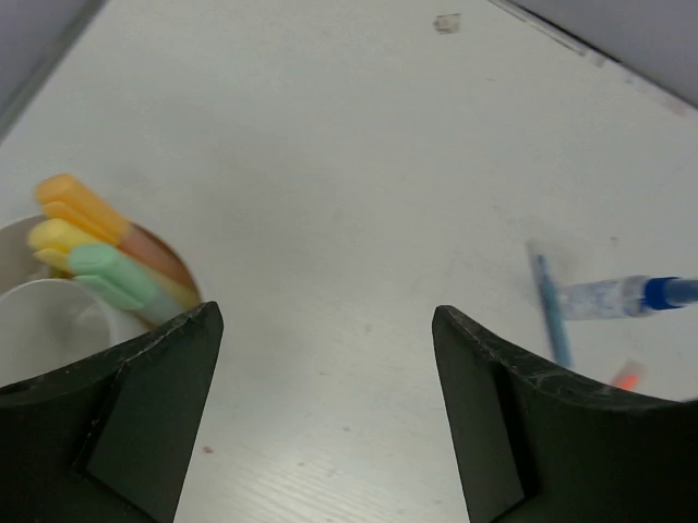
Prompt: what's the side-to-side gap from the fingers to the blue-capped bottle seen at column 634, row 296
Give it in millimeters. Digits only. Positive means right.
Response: 217

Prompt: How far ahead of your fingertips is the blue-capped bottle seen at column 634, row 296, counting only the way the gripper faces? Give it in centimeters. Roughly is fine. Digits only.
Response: 10

